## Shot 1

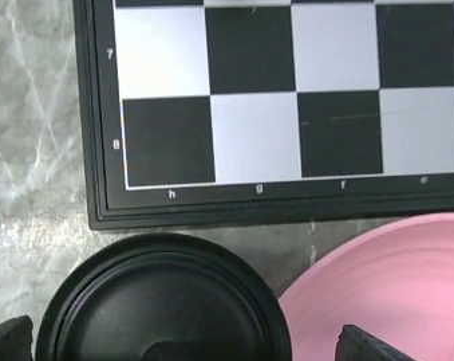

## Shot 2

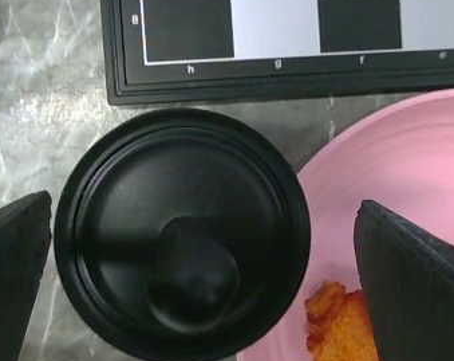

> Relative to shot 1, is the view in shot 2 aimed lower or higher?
lower
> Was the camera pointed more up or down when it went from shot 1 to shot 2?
down
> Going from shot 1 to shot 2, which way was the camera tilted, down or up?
down
